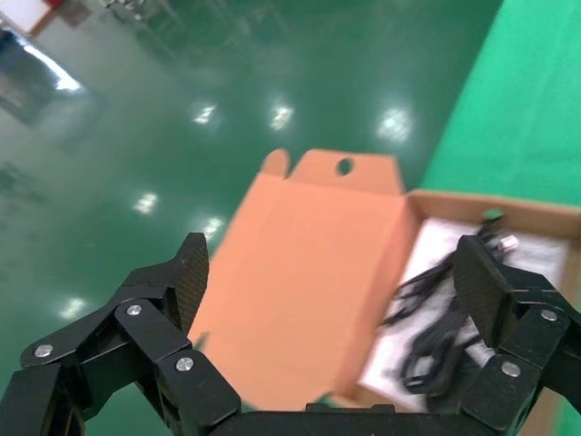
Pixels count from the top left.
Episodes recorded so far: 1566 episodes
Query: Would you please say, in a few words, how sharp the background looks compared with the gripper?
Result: Blurrier than the gripper
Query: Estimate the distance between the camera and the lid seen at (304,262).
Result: 49.6 centimetres
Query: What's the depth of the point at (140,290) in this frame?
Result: 11.9 centimetres
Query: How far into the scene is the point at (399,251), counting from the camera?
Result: 45.0 centimetres
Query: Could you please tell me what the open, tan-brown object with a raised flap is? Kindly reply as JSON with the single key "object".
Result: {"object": "cardboard box"}
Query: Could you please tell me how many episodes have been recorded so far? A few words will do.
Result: 1566 episodes
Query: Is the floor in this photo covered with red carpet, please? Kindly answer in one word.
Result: No
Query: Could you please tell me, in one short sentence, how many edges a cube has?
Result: A cube has twelve edges.
